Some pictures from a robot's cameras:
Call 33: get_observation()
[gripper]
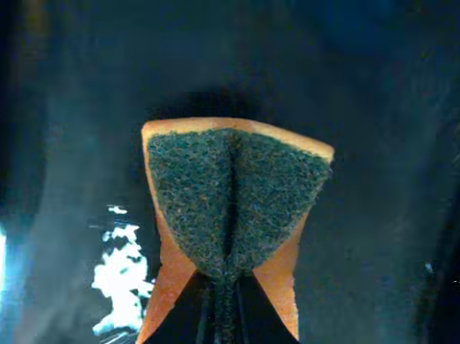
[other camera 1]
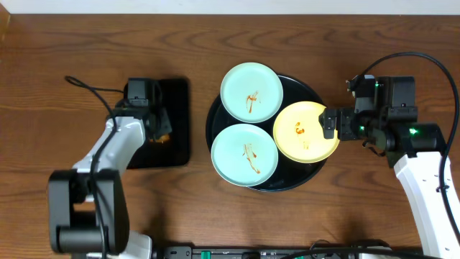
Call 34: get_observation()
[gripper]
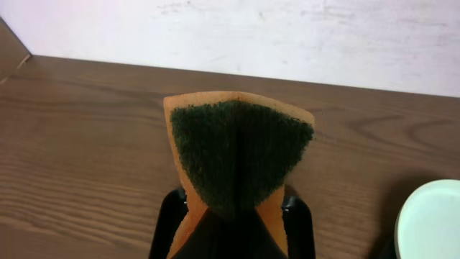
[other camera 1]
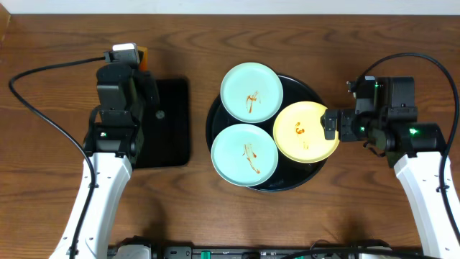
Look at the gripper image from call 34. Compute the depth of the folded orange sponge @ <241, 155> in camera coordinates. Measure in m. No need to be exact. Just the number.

0.08

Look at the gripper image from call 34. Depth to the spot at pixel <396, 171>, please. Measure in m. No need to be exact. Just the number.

0.36

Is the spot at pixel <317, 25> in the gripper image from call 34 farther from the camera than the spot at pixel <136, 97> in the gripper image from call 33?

yes

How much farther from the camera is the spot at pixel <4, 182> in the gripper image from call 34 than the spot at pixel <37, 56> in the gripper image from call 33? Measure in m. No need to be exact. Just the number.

0.24

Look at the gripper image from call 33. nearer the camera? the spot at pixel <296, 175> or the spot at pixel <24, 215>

spot at pixel <296, 175>

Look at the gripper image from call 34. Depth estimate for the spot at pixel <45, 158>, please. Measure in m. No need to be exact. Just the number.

0.38

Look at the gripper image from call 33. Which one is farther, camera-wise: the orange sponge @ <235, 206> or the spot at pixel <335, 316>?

spot at pixel <335, 316>

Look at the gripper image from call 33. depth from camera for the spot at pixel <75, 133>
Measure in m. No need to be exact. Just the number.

0.11

